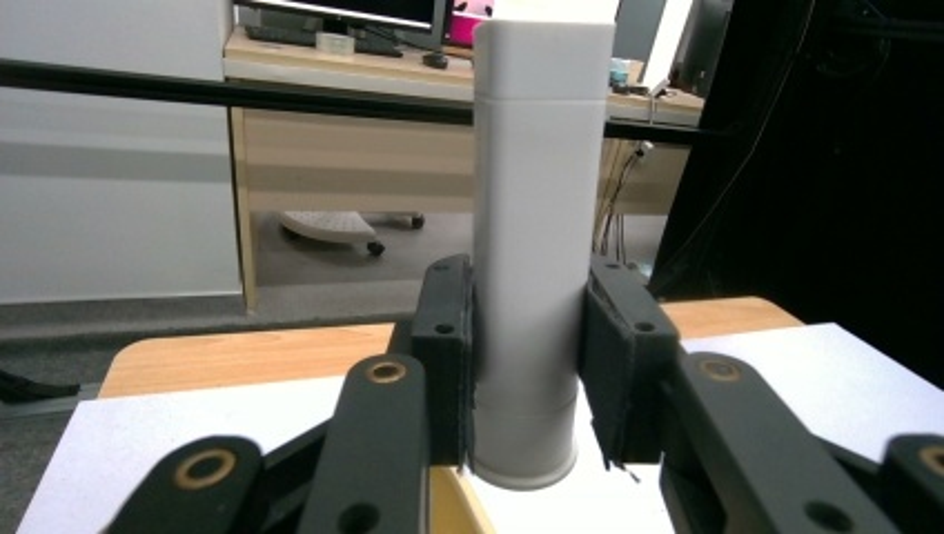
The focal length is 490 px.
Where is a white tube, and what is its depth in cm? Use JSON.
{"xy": [542, 61], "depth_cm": 7.7}
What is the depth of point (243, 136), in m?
1.221
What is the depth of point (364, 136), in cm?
131.4
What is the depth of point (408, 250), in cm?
192.6
